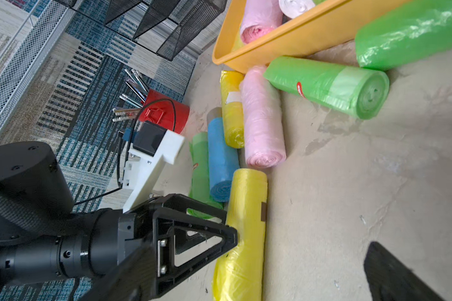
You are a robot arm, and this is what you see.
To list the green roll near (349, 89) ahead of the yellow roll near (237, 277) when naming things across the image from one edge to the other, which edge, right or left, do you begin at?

right

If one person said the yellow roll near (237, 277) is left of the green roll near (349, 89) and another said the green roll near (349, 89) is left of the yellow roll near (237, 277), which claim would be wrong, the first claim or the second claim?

the second claim

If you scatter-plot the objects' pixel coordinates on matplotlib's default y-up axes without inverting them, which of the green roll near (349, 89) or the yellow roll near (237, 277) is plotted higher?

the yellow roll

